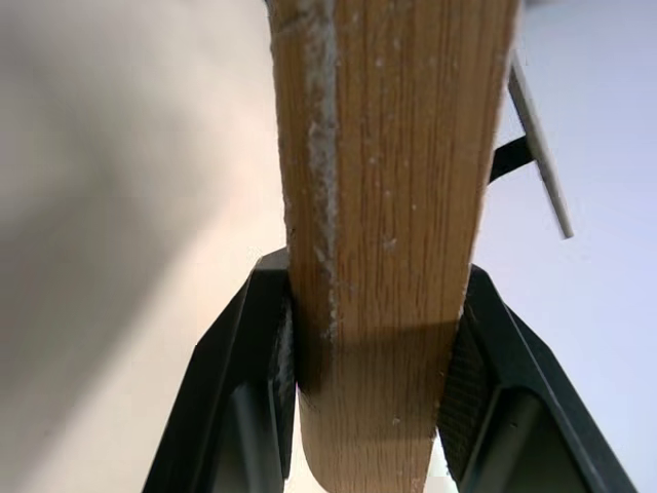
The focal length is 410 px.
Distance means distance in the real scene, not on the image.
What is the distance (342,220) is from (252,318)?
21 mm

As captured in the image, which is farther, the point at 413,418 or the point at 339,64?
the point at 413,418

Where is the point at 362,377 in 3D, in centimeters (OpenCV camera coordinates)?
(0.7, 2.3, 7.0)

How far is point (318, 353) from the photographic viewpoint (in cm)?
6.9

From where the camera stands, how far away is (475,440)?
0.201 ft

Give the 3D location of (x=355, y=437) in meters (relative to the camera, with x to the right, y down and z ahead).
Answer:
(0.007, 0.038, 0.081)

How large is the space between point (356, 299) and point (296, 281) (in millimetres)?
10

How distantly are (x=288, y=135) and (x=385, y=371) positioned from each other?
0.042m

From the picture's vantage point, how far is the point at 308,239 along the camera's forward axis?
0.060 metres

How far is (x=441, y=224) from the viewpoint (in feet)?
0.191

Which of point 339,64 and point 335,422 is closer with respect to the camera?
point 339,64

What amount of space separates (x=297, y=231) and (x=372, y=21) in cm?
3.0

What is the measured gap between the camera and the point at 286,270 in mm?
73

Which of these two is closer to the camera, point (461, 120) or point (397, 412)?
point (461, 120)

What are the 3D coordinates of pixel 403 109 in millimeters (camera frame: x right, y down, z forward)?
(11, -18, 54)

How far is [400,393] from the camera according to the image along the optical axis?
0.238ft

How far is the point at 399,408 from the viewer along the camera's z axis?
0.245 ft

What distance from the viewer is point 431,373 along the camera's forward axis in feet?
0.229

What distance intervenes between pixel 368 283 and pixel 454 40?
0.115ft

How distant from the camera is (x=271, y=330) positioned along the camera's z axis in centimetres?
6.1
